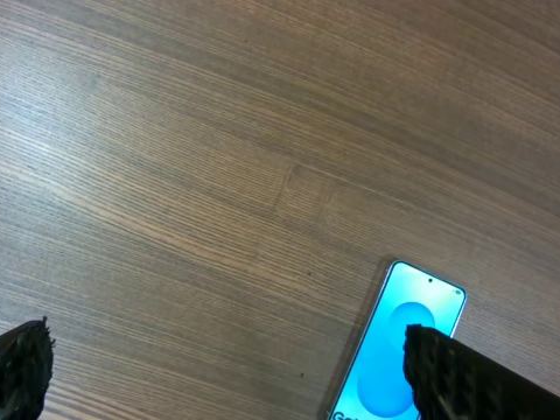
how far the phone at pixel (419, 299) from gripper fingers
[1] 20.3 inches
[2] 10.3 inches
[3] 40.0 inches
[4] 5.2 inches
Answer:
[2]
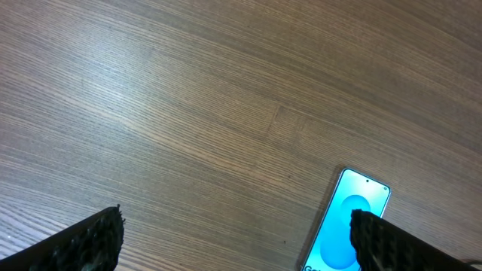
how far the phone at pixel (360, 193) from gripper fingers
[1] 6.4 inches
[2] 4.0 inches
[3] 10.3 inches
Answer:
[3]
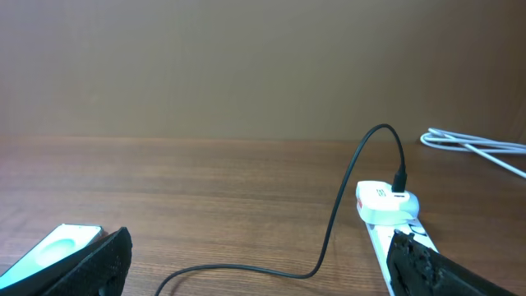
how far the phone at pixel (70, 238) from gripper fingers
[1] 8.2 inches
[2] 24.8 inches
[3] 14.3 inches
Answer:
[3]
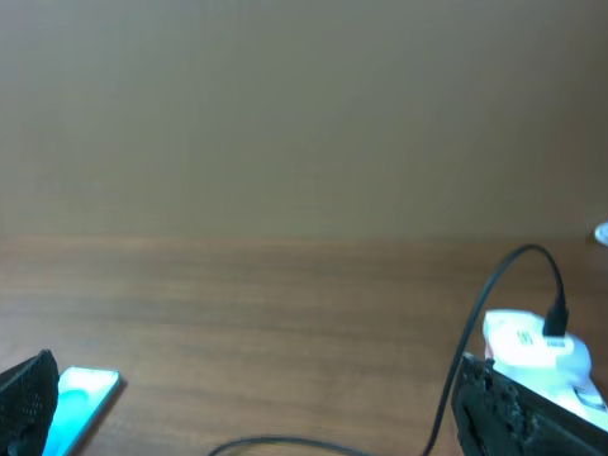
how far the phone at pixel (88, 385) from gripper fingers
[1] 14.8 inches
[2] 25.7 inches
Answer:
[1]
